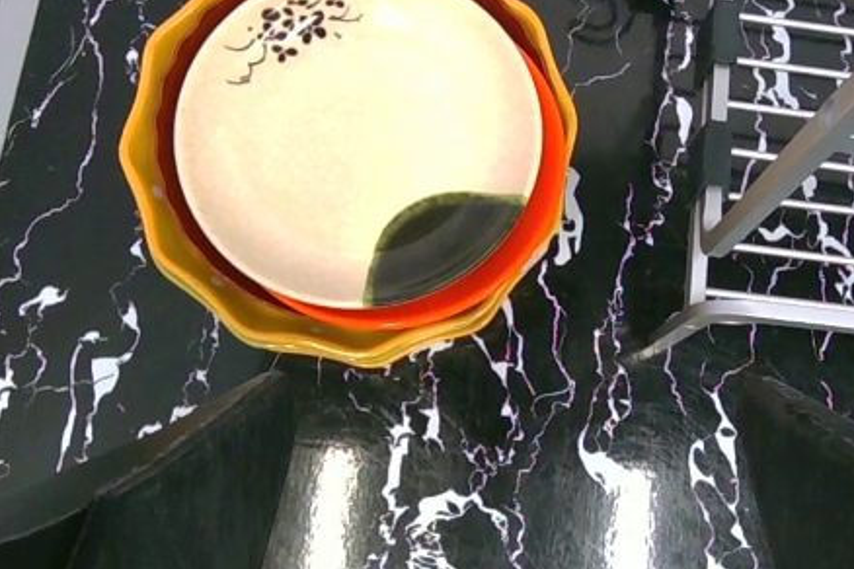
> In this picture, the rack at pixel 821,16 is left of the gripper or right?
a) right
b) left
a)
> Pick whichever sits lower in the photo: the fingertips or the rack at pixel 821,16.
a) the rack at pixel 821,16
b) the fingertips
b)
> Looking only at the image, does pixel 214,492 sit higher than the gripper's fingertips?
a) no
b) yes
a)
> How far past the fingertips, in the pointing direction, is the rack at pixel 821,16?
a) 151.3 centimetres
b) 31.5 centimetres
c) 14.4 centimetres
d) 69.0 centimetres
b)
